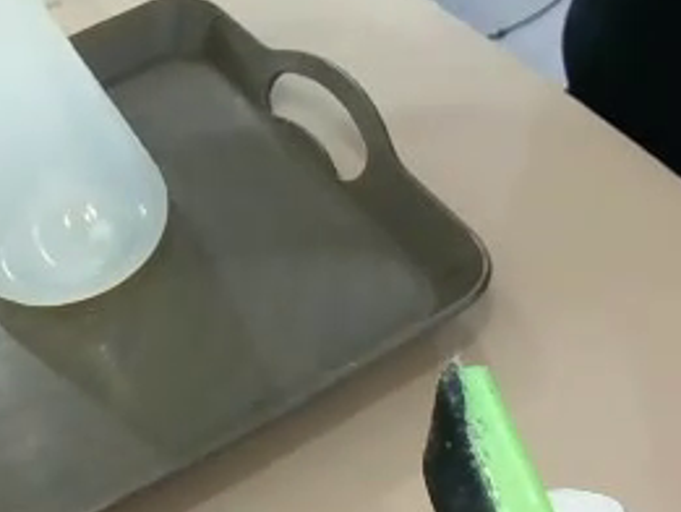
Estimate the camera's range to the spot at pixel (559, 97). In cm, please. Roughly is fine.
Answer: 51 cm
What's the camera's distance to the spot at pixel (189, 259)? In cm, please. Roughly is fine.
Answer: 45 cm
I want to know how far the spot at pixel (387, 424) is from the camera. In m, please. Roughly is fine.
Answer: 0.39 m
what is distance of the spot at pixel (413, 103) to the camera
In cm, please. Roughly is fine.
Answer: 51 cm
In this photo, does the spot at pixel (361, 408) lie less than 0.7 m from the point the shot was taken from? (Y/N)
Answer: Y
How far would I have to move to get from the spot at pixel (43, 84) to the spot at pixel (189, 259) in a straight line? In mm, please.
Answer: 122 mm
